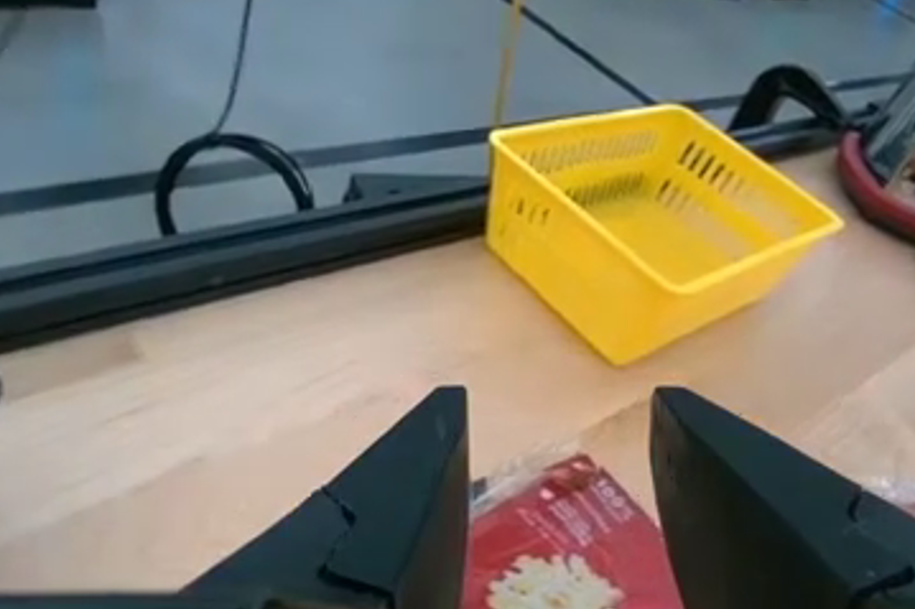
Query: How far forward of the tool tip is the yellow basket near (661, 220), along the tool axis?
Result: 33.9 cm
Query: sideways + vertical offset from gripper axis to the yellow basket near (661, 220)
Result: right: 8.7 cm, down: 7.3 cm
